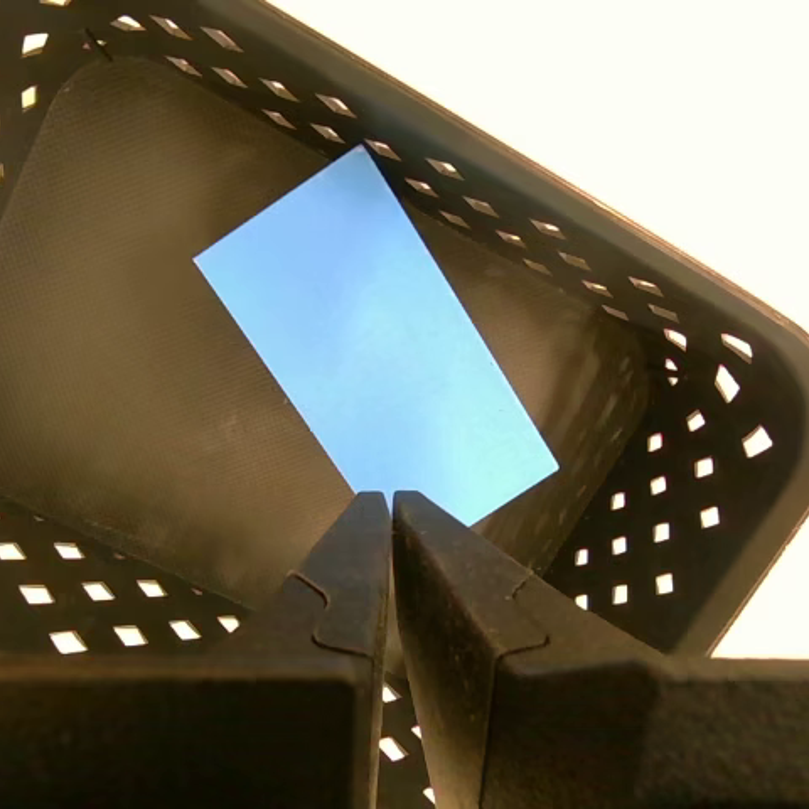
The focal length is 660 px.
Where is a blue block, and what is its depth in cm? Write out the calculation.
Location: (375, 344)
Opposite edges: (278, 202), (486, 513)
Span in the image = sqrt((486 - 278)^2 + (513 - 202)^2) = 374 px
Real span ≈ 9.2 cm
Depth = focal length * real span / span in the image = 660 * 9.2 / 374 = 16.2 cm
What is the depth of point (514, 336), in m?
0.208
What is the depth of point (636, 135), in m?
0.200
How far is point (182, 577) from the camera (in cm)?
22.3
